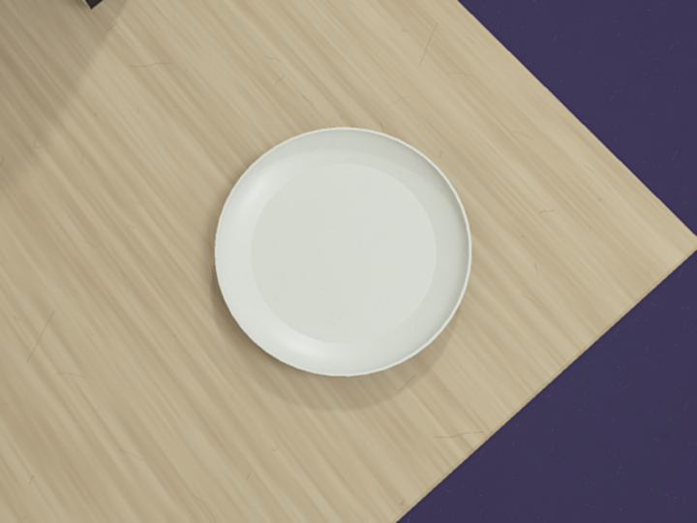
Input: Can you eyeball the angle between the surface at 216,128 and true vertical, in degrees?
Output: 90°
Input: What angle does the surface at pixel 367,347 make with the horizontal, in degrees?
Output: 21°
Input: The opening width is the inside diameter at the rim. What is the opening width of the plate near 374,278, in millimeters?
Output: 130 mm
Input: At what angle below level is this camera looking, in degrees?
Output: 77°
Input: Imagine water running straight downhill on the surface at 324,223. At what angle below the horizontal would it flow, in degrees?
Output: 0°
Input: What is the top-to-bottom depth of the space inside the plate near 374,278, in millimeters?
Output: 11 mm
